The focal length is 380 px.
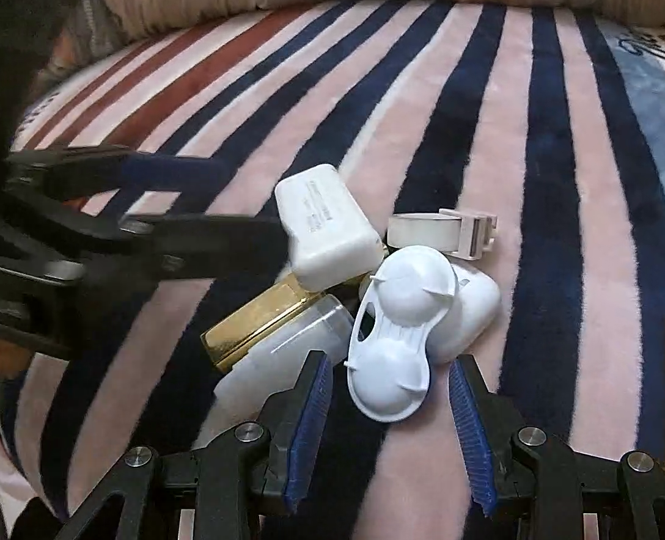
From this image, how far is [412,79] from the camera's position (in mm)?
269

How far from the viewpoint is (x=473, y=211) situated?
17.7 centimetres

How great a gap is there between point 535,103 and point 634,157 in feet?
0.28

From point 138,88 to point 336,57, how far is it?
263 millimetres

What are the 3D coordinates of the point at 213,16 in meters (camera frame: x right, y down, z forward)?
(-0.218, -0.423, 0.512)

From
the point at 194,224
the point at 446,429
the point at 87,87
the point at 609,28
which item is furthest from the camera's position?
the point at 87,87

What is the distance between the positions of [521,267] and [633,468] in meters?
0.11

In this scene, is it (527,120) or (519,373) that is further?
(527,120)

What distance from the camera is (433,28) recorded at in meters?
0.35

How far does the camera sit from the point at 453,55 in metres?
0.29

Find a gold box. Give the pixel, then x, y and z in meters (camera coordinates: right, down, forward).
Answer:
(258, 325), at (-0.030, 0.022, 0.149)

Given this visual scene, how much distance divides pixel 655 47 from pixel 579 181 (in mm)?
369

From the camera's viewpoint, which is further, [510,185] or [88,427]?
[510,185]

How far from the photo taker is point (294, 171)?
221mm

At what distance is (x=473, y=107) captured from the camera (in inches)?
9.17

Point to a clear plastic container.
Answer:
(282,359)

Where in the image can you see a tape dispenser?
(447, 231)

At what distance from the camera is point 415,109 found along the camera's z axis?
240 mm

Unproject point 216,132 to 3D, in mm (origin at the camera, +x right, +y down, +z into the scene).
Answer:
(-93, -105, 271)

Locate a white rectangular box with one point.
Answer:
(325, 231)

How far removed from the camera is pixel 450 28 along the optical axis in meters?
0.34
